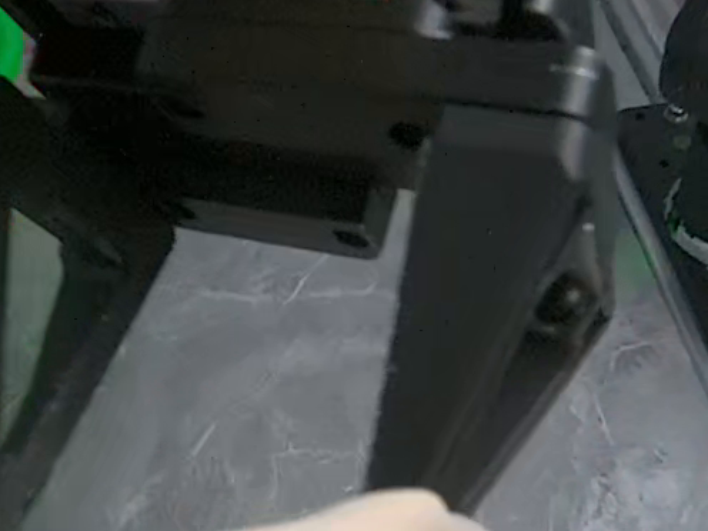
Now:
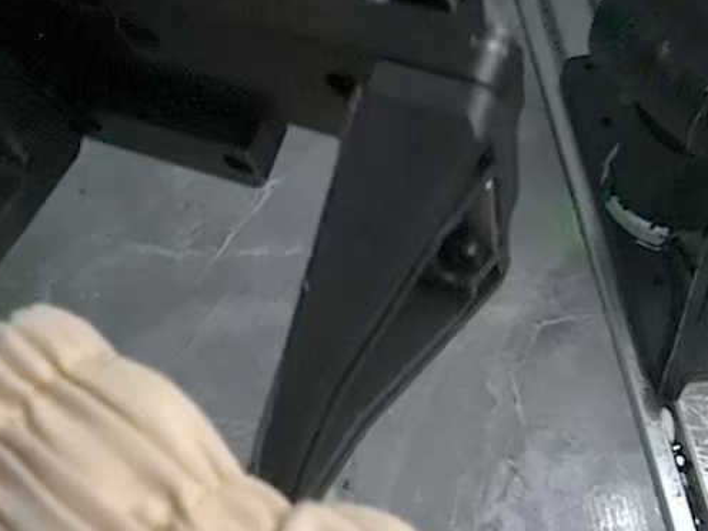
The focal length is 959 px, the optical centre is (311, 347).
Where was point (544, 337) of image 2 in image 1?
[623, 362]
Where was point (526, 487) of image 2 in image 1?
[620, 503]
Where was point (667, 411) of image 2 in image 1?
out of view
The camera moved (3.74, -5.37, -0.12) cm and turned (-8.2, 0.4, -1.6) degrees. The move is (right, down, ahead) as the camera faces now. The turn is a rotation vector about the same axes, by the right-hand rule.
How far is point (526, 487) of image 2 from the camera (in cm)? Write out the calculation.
Match in image 1: (620, 503)
Lens distortion: small, but non-square pixels can throw off triangulation
Estimated depth ≈ 43.8 cm
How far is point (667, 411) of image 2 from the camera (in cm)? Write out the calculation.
Match in image 1: out of view, so can't triangulate
Estimated depth ≈ 45.5 cm
